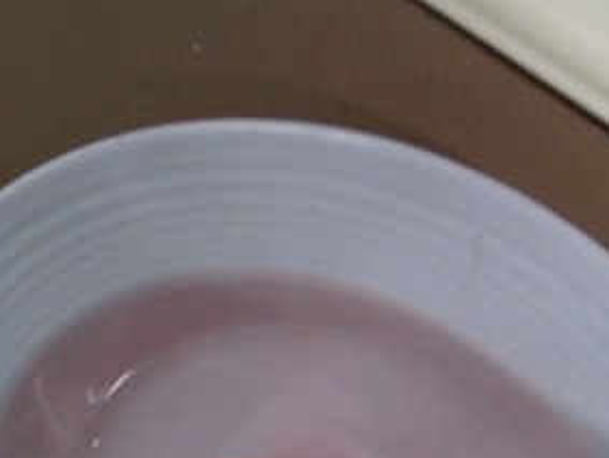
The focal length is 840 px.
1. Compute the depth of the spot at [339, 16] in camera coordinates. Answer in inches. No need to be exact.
7
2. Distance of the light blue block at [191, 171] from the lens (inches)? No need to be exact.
Not in the image.
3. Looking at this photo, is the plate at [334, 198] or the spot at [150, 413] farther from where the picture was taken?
spot at [150, 413]
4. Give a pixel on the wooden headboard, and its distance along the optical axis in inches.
No wooden headboard in view.
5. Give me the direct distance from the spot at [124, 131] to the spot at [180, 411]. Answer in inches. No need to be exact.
3
